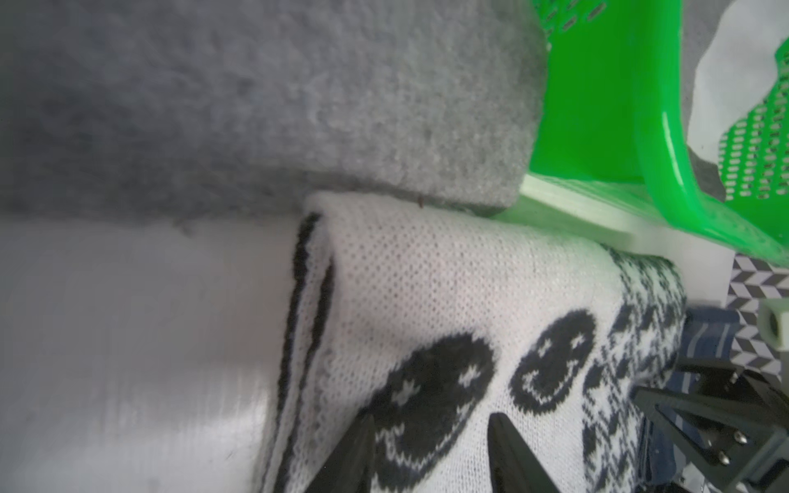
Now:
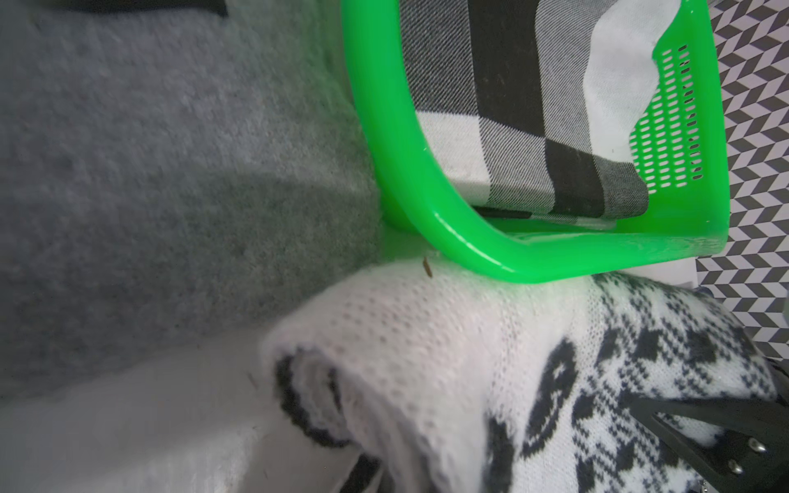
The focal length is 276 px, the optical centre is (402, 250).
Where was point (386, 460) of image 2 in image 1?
moved
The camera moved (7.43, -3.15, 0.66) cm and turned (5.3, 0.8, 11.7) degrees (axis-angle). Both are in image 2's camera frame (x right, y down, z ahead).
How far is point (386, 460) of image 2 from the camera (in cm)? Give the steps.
In image 1: it moved, so can't triangulate
Estimated depth ≈ 6.4 cm
